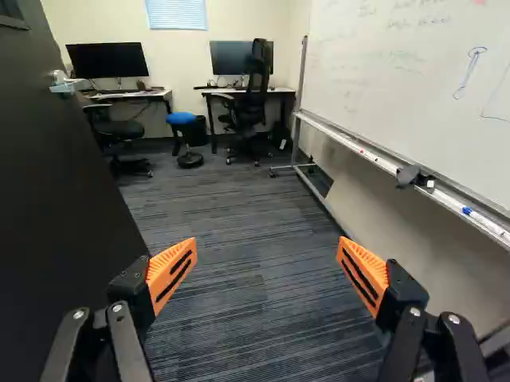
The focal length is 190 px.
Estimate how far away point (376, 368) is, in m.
0.80
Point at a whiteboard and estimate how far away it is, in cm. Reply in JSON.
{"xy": [409, 75], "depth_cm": 74.6}
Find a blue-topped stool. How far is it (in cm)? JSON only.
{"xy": [183, 121], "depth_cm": 200.2}
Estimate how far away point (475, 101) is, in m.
0.56
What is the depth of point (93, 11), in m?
2.07
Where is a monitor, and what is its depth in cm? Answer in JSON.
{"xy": [108, 60], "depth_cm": 219.2}
